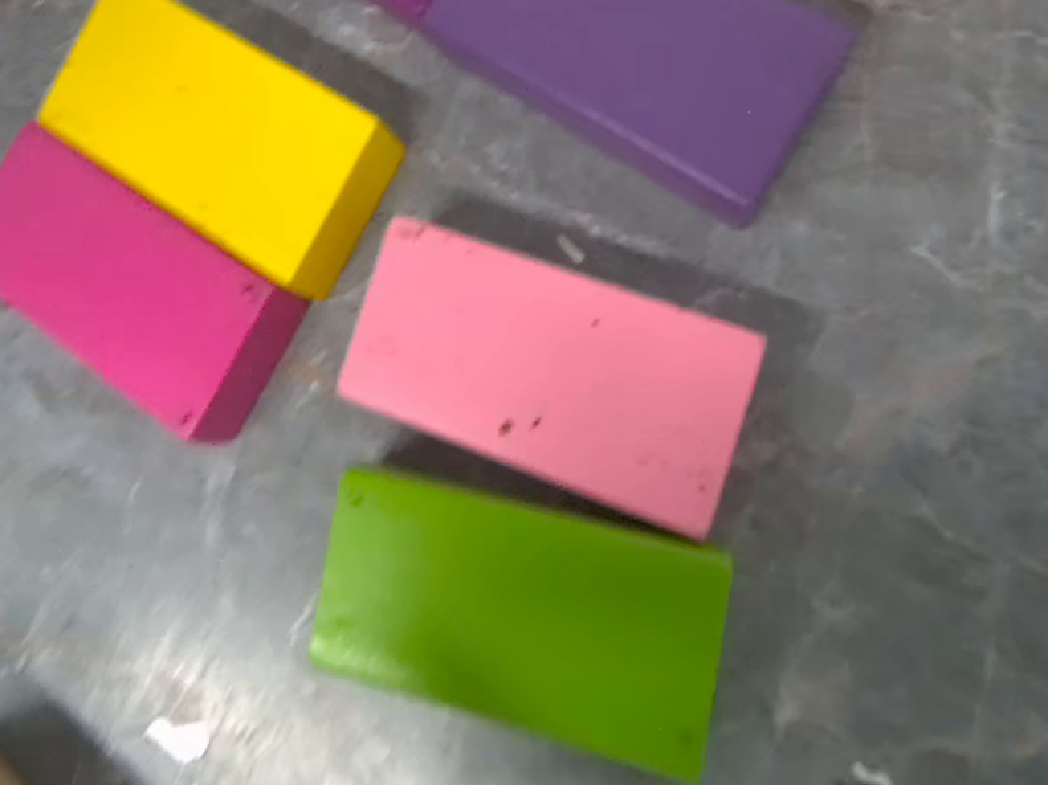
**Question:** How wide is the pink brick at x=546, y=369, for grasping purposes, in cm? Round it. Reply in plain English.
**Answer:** A grasp on the pink brick at x=546, y=369 requires a jaw opening of about 3 cm.

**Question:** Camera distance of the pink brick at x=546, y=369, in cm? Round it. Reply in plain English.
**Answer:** The pink brick at x=546, y=369 lies at roughly 13 cm from the camera.

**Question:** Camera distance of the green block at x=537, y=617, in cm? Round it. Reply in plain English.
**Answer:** From where the picture was taken, the green block at x=537, y=617 is about 13 cm away.

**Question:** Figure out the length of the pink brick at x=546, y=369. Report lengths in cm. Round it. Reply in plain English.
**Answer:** The longest measurement of the pink brick at x=546, y=369 is around 6 cm.

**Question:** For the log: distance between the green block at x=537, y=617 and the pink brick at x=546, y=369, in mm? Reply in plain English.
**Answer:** The straight-line distance between the green block at x=537, y=617 and the pink brick at x=546, y=369 is 34 mm.

